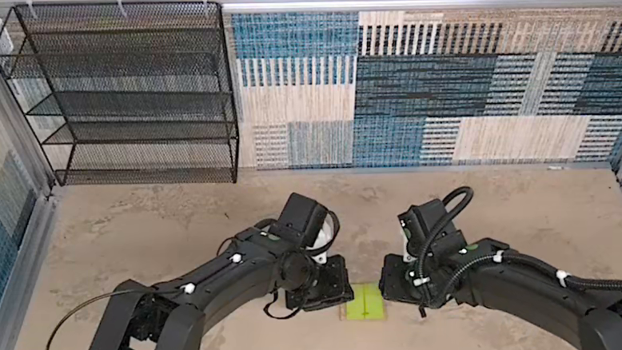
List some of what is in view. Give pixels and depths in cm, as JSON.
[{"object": "black wire shelf rack", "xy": [113, 95], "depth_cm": 112.6}]
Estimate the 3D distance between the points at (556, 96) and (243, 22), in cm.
60.1
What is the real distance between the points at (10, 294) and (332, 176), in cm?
64.9
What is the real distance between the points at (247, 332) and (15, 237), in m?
0.52
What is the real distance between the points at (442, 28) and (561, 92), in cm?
28.6
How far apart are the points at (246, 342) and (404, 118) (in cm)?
52.7
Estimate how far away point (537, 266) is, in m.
0.66
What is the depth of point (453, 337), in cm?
100.3
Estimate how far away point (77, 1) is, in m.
0.94
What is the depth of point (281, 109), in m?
1.16
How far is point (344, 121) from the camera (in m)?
1.18
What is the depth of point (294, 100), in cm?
114.3
